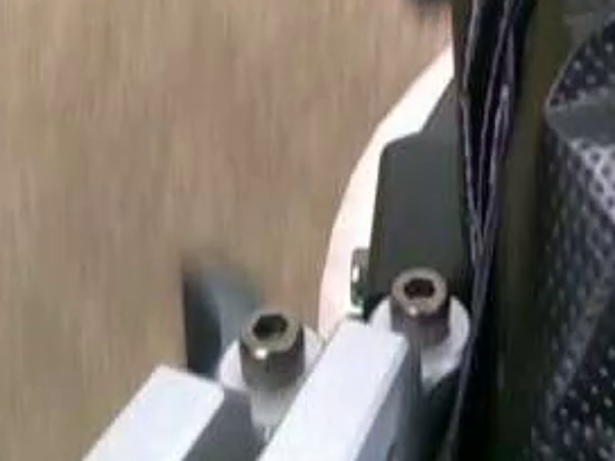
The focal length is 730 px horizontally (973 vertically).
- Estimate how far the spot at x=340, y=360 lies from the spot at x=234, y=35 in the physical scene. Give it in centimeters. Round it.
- 38 centimeters
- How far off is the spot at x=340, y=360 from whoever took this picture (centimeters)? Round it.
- 8 centimeters
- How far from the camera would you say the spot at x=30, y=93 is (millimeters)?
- 394 millimeters
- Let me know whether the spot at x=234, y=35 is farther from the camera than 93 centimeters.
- no
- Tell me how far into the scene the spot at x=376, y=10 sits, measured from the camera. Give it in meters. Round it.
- 0.49 meters
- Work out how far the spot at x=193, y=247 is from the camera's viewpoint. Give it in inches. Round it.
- 17 inches
